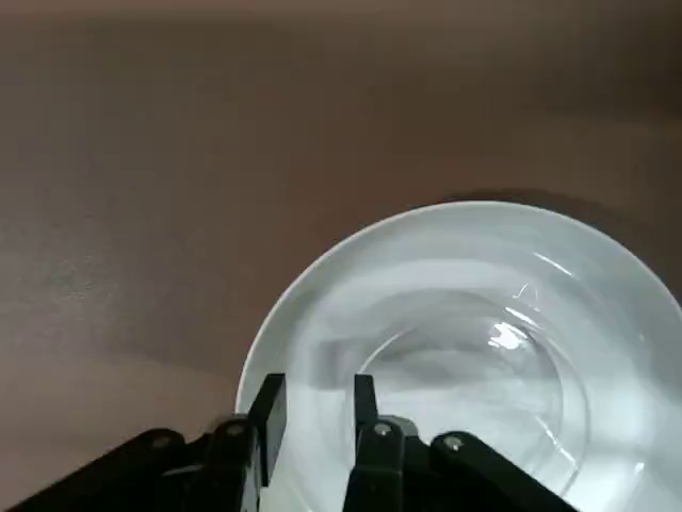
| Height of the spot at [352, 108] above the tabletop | 0 millimeters |
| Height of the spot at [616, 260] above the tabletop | 15 millimeters |
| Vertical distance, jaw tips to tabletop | 23 millimeters |
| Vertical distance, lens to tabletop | 170 millimeters |
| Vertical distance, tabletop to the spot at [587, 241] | 15 millimeters |
